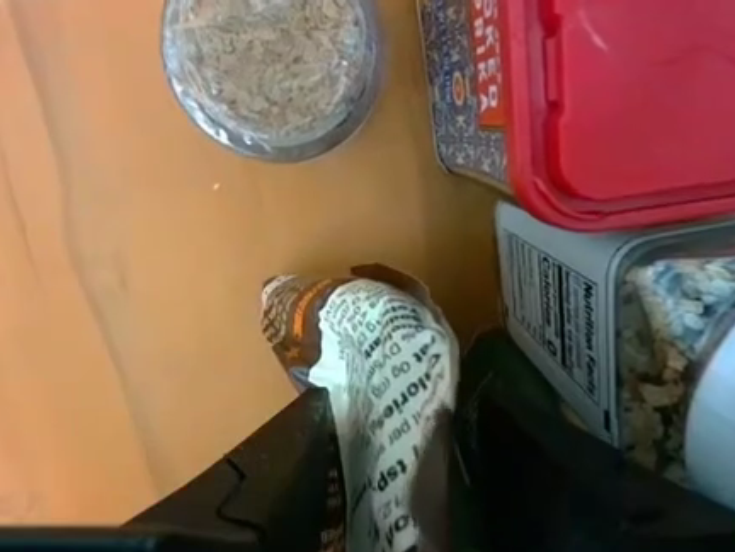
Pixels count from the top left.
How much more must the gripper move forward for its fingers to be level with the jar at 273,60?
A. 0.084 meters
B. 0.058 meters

B

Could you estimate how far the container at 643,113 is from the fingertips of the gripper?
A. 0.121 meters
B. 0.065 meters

B

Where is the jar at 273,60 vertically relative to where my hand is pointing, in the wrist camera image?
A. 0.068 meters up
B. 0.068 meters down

A

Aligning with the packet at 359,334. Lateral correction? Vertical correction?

0.009 meters left, 0.017 meters up

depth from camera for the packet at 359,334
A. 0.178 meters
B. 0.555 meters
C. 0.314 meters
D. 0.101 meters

D

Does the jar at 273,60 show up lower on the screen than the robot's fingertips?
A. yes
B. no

B

